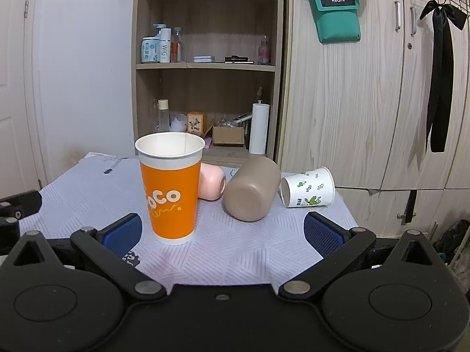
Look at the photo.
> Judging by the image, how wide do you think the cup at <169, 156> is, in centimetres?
About 7 centimetres across.
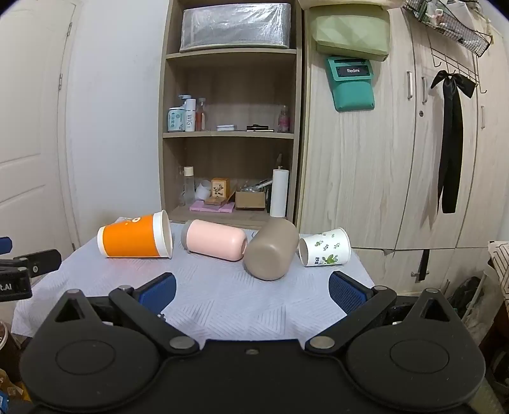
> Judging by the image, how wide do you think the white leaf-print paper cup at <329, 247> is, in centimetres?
About 6 centimetres across.
